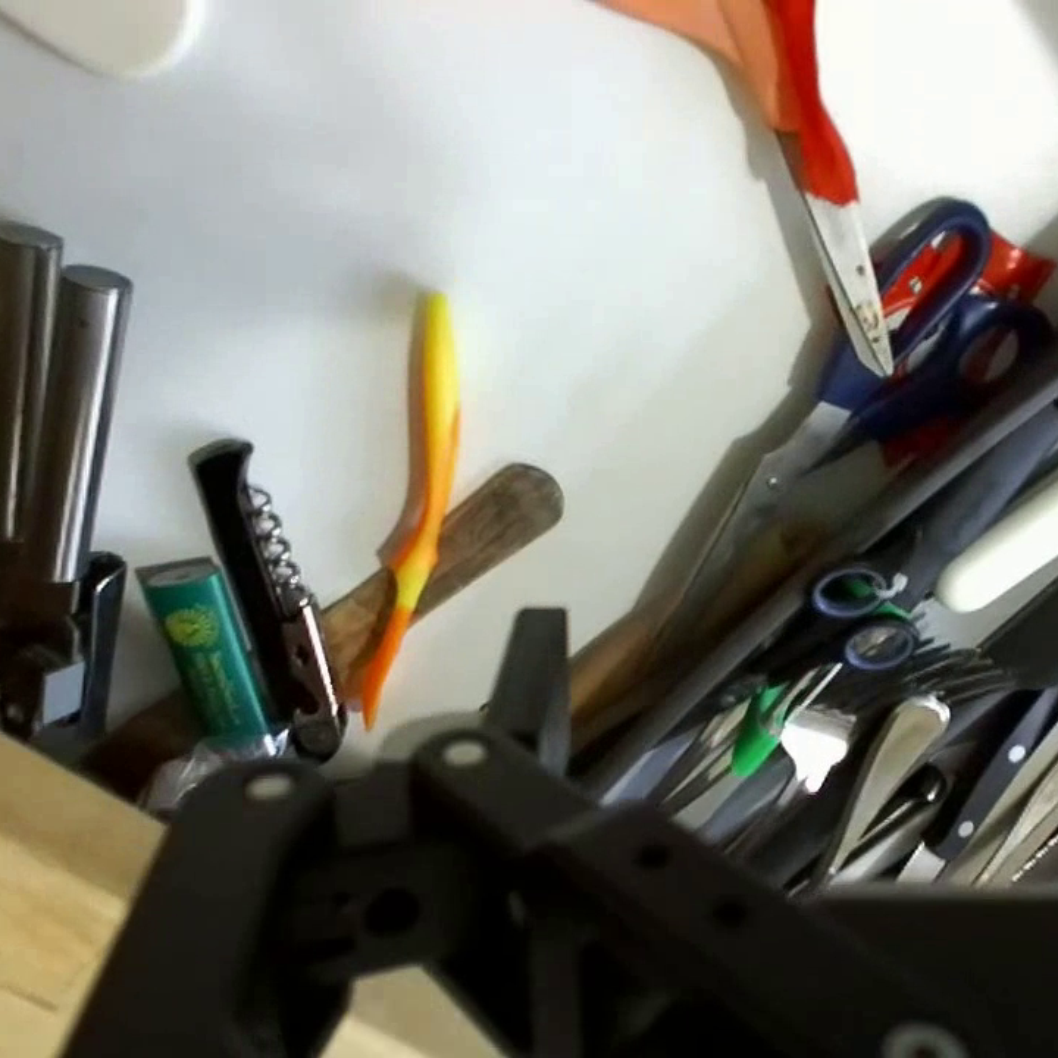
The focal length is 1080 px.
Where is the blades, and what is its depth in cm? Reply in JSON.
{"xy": [841, 265], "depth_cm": 34.7}
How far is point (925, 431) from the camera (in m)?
0.387
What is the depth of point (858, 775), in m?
0.451
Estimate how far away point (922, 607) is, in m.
0.412
